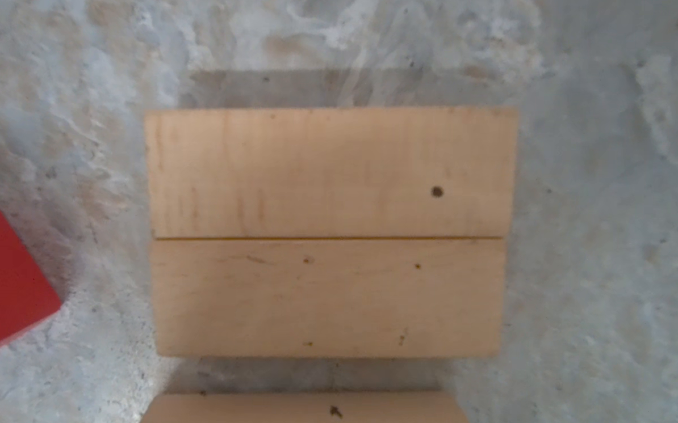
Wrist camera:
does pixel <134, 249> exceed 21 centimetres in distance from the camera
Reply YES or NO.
NO
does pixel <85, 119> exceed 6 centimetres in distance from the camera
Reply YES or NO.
YES
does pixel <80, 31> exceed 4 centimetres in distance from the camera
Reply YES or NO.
YES
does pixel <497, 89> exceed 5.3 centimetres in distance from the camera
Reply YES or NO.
YES
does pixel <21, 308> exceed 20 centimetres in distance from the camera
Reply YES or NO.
NO
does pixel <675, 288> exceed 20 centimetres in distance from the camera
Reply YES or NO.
NO
